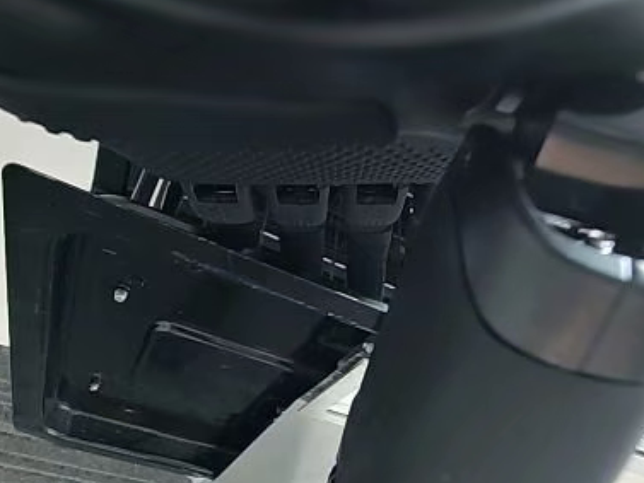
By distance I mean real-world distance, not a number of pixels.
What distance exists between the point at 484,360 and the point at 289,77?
3.9cm

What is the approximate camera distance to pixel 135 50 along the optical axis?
5.5 centimetres

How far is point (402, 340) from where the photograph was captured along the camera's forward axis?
2.73 inches

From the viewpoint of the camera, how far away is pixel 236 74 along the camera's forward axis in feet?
0.184

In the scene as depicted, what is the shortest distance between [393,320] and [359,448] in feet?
0.076

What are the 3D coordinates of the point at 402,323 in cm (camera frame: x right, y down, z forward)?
(1.1, 1.1, 6.9)

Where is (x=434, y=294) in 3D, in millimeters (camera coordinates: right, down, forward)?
(14, 7, 64)

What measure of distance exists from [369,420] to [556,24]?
5.7 cm

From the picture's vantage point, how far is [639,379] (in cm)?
5.7

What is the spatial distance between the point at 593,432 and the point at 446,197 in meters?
0.034

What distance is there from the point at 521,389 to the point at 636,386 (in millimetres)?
13

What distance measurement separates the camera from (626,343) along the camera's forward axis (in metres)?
0.055

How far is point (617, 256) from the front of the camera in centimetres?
5.4

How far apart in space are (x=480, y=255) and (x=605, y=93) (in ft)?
0.069

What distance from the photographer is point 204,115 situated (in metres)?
0.063

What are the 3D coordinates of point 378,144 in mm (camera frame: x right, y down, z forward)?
(7, -12, 66)

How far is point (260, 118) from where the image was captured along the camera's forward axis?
6.2 cm

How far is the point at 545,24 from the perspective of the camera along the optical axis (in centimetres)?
4.9
